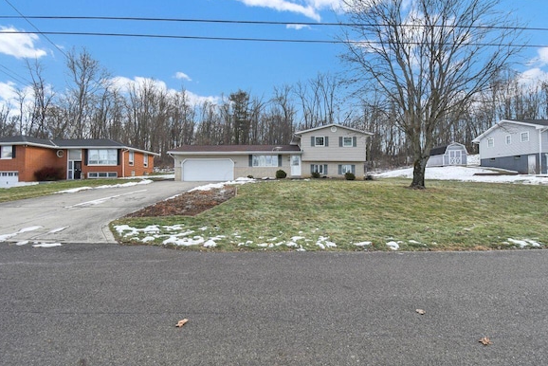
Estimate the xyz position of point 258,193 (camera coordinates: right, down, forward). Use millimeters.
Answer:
(-730, 513, 13657)

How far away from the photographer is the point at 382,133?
162ft

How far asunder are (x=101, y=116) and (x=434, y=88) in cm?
4535

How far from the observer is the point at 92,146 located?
2882 centimetres

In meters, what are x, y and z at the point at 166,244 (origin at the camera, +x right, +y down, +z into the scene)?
(-2.18, 1.24, 5.94)

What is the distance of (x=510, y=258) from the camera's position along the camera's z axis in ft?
16.6

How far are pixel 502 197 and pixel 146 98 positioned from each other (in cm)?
4829

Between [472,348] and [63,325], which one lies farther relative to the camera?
[63,325]

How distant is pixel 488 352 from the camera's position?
2383 mm

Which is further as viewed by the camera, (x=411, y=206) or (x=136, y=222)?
(x=411, y=206)

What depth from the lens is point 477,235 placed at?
6.78 meters

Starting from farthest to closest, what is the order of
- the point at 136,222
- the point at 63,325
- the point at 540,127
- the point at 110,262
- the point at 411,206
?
1. the point at 540,127
2. the point at 411,206
3. the point at 136,222
4. the point at 110,262
5. the point at 63,325

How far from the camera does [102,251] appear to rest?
5490 millimetres

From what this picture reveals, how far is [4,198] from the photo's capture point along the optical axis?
13.3 m

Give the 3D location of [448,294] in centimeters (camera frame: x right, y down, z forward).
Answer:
(217, 138, 353)

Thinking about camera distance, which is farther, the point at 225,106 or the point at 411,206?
the point at 225,106

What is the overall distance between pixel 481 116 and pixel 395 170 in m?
26.6

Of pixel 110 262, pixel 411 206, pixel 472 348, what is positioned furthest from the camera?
pixel 411 206

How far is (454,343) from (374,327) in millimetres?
668

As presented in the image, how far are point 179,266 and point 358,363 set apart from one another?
3190 millimetres

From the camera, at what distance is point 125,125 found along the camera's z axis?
4635cm

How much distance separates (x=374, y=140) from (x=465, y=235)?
44388mm

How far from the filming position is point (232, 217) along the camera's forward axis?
28.1 feet
